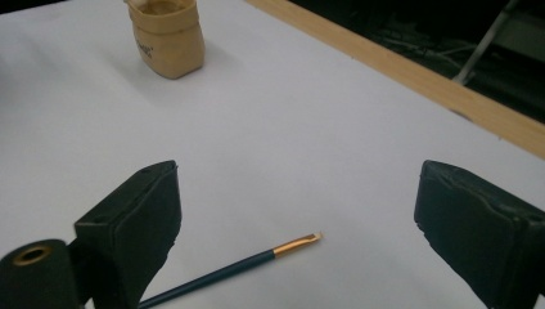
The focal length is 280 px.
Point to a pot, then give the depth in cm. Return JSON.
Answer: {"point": [169, 39], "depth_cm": 29.9}
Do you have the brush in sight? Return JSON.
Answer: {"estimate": true}
